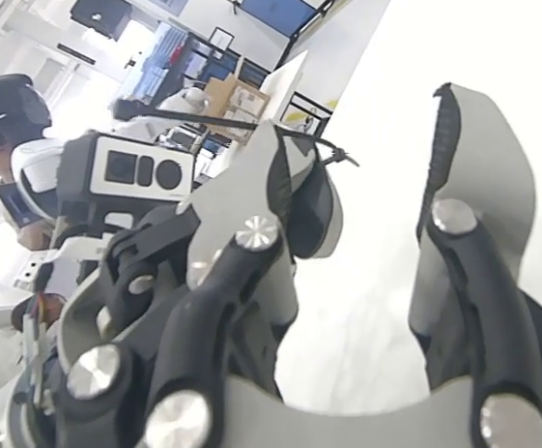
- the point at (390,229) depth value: 0.33 m.
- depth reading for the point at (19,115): 1.69 m.
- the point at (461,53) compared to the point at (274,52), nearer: The point at (461,53).
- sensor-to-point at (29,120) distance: 1.71 m.
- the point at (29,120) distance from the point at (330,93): 2.01 m.
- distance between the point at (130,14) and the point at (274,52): 1.67 m.
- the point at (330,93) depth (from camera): 3.10 m.
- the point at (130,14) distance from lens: 4.96 m.
